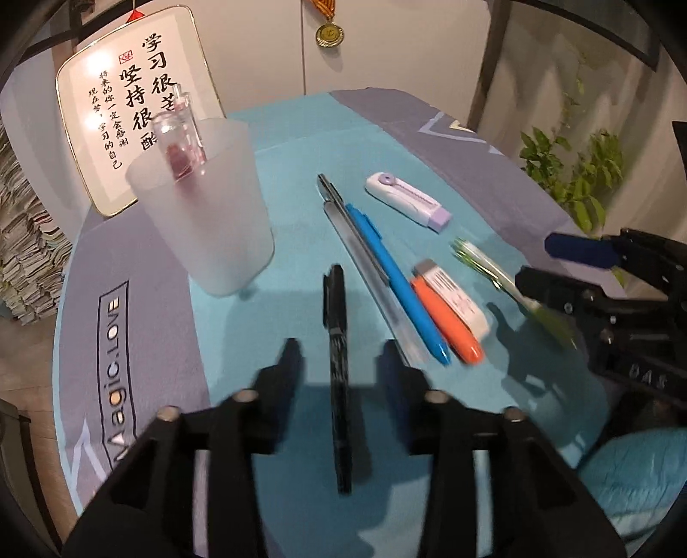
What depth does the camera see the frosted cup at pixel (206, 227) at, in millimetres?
120 mm
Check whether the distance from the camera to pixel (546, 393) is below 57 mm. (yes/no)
no
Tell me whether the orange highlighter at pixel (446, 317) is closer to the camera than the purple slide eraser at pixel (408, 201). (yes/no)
yes
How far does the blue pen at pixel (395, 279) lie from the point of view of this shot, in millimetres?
168 mm
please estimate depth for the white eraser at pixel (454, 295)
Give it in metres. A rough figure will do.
0.16 m
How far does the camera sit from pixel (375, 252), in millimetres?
181 mm
